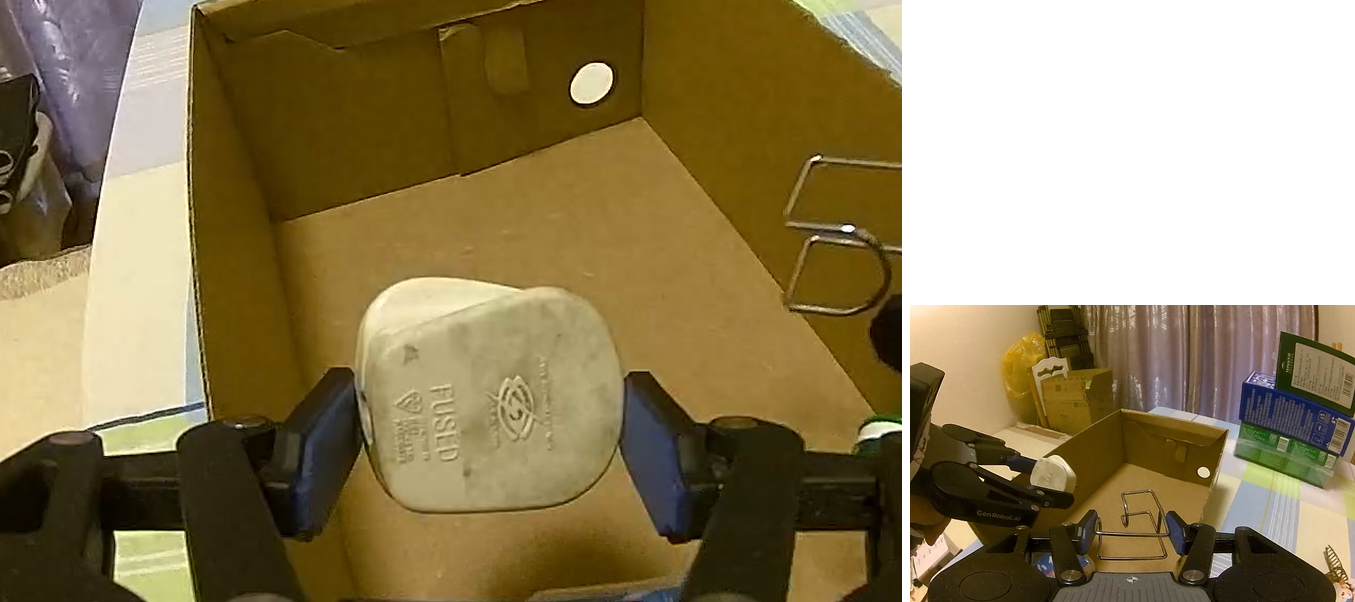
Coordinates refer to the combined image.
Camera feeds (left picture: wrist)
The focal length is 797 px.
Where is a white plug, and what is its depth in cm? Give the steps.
Pixel: (487, 397)
Endpoints: (489, 282), (489, 512)
Span in the image = 512 - 282 = 230 px
Physical span ~ 4.3 cm
Depth = focal length * physical span / span in the image = 797 * 4.3 / 230 = 14.9 cm
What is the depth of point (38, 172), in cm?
135.1
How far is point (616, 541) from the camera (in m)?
0.259
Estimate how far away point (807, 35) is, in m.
0.264
